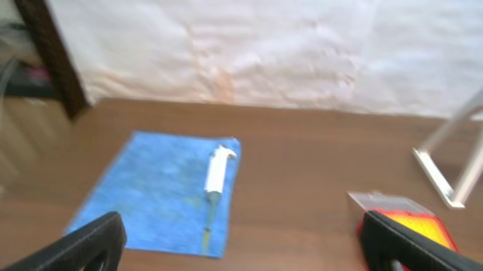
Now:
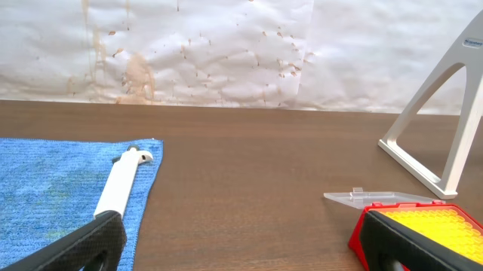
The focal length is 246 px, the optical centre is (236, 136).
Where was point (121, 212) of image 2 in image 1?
[221, 192]
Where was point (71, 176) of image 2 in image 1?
[187, 163]
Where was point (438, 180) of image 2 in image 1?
[450, 192]
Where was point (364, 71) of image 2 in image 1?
[419, 81]
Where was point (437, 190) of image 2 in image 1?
[447, 201]
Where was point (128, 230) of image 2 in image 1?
[224, 201]
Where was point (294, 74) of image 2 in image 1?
[348, 83]
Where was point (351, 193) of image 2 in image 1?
[371, 195]
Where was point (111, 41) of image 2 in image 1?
[206, 61]
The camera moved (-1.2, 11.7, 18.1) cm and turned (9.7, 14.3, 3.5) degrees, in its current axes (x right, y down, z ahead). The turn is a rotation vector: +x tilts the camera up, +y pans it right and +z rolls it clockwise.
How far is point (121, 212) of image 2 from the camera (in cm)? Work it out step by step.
Same point in image 1: (221, 192)
Lens distortion: small
Corrected for the turn = (221, 192) rotated by (-9.7, -14.3, -3.5) degrees = (159, 245)
Disparity in x = 159 − 121 = 38 px
Pixels from centre = 159 − 236 = -77 px
Depth = (focal length × move right − pixels from centre × move ahead) / disparity = (246 × (-1.2) − (-77) × 18.1) / 38 = (-295.2 − (-1393.7)) / 38 = 1098.5 / 38 = 28.9 cm
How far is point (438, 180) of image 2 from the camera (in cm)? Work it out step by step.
Same point in image 1: (450, 192)
Lens distortion: small
Corrected for the turn = (450, 192) rotated by (-9.7, -14.3, -3.5) degrees = (370, 215)
Disparity in x = 370 − 438 = -68 px
Pixels from centre = 370 − 236 = 134 px
Depth = (focal length × move right − pixels from centre × move ahead) / disparity = (246 × (-1.2) − 134 × 18.1) / (-68) = (-295.2 − 2425.4) / (-68) = -2720.6 / (-68) = 40.0 cm
